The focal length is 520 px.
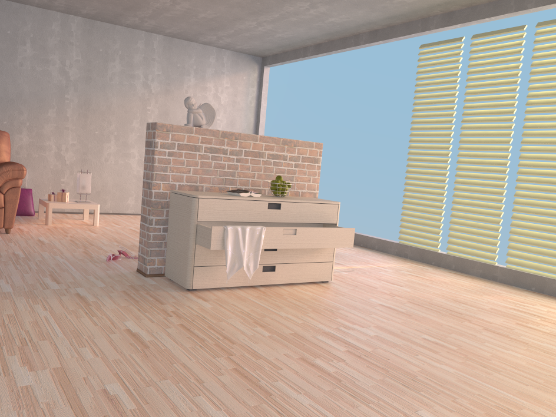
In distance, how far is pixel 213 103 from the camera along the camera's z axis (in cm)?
768

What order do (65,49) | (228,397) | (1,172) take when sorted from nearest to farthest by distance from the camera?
(228,397), (1,172), (65,49)

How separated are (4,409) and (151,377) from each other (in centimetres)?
50

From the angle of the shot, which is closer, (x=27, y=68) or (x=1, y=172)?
(x=1, y=172)

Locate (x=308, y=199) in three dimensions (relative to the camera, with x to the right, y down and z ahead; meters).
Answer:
(0.23, -0.06, 3.80)

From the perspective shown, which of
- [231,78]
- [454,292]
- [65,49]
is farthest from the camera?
[231,78]

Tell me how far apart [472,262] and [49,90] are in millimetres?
5273

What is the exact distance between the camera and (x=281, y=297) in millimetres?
3344

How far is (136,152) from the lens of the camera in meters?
7.15

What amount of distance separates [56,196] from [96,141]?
1.28m

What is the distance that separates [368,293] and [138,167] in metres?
4.50

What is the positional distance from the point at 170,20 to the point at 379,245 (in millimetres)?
3652

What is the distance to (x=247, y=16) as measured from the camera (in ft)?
19.2

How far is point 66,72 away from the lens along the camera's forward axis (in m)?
6.56

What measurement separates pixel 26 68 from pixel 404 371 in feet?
19.4

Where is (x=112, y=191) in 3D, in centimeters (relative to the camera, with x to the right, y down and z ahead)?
(-222, -22, 703)

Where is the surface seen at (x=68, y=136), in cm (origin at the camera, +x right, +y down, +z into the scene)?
(-265, -91, 666)

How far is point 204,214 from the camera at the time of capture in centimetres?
328

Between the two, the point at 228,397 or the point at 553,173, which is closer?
the point at 228,397

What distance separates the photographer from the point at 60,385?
1843mm

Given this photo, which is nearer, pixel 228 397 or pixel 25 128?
pixel 228 397

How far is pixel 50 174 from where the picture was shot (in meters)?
6.60

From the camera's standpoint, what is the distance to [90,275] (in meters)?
3.50
